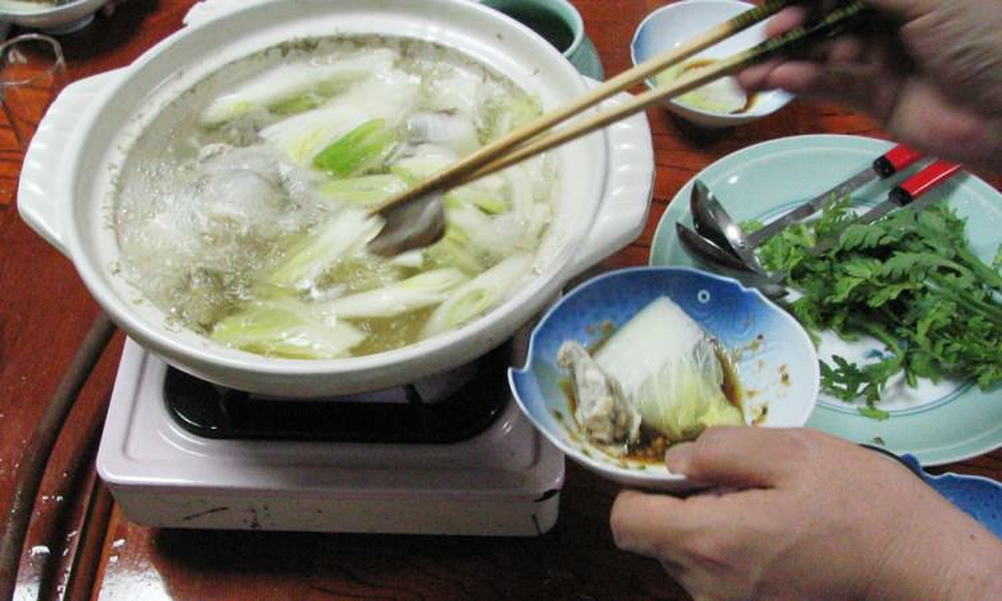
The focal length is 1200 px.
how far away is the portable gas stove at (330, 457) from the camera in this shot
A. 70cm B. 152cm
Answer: A
